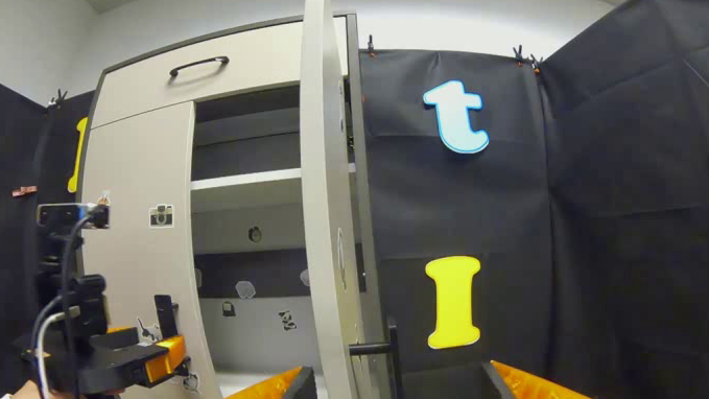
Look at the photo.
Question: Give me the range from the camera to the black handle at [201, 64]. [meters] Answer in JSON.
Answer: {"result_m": 0.16}

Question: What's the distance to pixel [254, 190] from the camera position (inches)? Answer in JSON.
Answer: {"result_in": 7}

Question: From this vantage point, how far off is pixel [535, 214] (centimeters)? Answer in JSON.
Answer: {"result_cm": 32}

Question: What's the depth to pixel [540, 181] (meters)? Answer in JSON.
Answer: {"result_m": 0.32}

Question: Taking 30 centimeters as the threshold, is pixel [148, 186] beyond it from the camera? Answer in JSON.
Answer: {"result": false}

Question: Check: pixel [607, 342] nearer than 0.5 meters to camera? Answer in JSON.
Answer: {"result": true}

